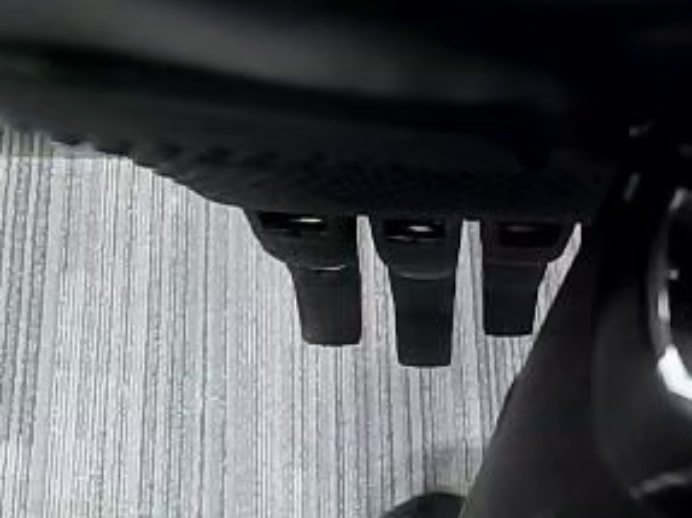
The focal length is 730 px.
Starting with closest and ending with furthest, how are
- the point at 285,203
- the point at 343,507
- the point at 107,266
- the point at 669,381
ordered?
the point at 669,381
the point at 285,203
the point at 343,507
the point at 107,266

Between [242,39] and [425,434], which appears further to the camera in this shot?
[425,434]

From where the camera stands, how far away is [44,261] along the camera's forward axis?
0.632 metres

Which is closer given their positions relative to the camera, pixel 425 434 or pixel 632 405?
pixel 632 405

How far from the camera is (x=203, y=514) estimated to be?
0.553 metres

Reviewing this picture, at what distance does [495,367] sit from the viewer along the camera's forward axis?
0.585m

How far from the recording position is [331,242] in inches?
4.38

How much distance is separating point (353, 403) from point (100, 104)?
52.8 cm

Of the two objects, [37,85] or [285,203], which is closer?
[37,85]

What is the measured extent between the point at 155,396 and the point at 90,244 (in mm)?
133

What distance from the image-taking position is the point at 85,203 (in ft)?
2.127

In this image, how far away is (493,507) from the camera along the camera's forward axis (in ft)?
0.254

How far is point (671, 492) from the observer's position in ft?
0.180

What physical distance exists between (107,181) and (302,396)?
23.4cm

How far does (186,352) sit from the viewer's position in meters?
0.600

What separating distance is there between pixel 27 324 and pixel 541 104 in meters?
0.611

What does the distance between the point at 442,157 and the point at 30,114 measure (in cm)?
3.4

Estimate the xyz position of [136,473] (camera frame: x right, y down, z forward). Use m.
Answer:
(-0.150, 0.159, 0.568)

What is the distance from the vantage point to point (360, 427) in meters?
0.571

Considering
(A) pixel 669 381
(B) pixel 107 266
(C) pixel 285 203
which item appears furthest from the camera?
(B) pixel 107 266

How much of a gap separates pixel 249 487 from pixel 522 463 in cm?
51.8

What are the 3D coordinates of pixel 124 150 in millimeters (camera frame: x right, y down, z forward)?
(-19, -9, 75)

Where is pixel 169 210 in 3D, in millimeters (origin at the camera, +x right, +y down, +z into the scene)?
(-136, -35, 643)
